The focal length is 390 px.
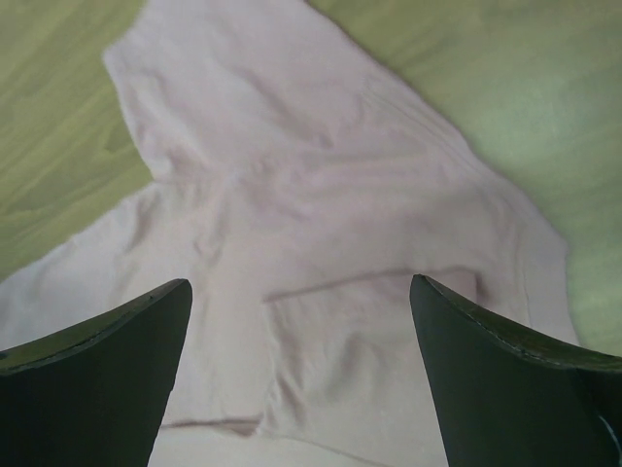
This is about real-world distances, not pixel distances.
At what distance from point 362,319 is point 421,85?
0.541ft

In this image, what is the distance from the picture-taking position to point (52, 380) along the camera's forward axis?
71 mm

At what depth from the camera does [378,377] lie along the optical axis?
284mm

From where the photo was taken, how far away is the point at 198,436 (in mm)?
365

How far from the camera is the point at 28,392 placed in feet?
0.214

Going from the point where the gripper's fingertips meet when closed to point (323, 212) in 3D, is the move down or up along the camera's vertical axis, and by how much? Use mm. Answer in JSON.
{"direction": "up", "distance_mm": 37}

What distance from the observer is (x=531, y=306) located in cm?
23.7

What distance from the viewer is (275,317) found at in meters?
0.312

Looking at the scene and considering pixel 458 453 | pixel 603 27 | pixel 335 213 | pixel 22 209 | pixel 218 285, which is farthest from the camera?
pixel 22 209

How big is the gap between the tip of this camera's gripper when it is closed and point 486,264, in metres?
0.149

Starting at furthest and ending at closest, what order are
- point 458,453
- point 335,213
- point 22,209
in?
point 22,209, point 335,213, point 458,453

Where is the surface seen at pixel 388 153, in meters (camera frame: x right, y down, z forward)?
(0.050, -0.056, 0.257)

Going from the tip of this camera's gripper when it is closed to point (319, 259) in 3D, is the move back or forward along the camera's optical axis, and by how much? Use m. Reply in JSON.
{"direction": "forward", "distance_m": 0.140}

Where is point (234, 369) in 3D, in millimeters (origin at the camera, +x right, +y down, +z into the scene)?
(-69, 116, 336)

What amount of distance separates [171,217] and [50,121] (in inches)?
7.02

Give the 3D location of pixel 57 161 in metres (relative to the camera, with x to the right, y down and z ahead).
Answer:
(-0.260, -0.077, 0.388)

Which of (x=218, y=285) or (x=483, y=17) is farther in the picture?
(x=218, y=285)

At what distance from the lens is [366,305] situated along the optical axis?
0.917ft

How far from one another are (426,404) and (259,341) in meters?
0.138

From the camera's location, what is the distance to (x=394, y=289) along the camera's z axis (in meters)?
0.270

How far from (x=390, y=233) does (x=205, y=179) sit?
159 millimetres

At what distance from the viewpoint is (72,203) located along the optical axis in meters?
0.389

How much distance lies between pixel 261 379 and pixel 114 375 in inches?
9.86

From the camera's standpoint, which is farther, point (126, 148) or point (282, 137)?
point (126, 148)

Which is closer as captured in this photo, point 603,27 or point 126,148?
point 603,27

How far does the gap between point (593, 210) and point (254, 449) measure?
320 millimetres

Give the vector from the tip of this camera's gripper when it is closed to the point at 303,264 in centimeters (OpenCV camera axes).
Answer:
(-0.2, 0.2, 14.6)
